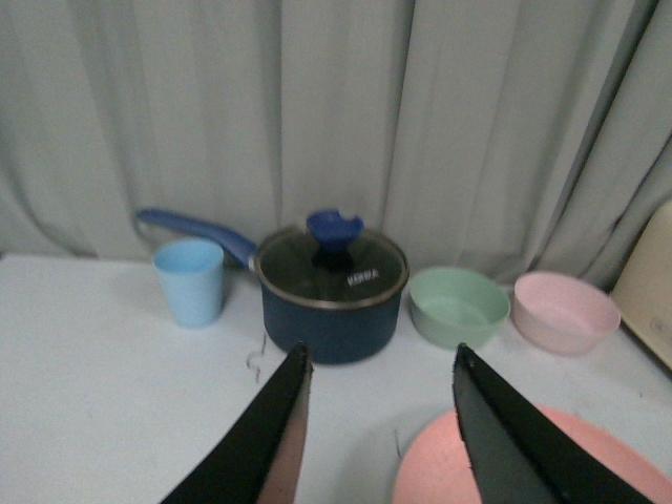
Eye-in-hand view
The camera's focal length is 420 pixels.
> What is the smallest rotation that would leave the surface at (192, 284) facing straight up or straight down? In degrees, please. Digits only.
81
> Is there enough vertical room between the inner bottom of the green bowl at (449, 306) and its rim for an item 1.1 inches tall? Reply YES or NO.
YES
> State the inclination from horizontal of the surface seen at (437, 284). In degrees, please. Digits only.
71
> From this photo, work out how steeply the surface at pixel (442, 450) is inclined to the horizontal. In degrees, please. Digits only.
28
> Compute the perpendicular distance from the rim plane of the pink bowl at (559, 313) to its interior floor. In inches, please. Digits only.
1.8
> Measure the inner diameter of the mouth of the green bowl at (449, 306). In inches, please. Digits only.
4.2
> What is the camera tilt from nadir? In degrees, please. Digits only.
60
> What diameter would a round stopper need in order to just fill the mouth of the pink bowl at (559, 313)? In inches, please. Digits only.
4.3
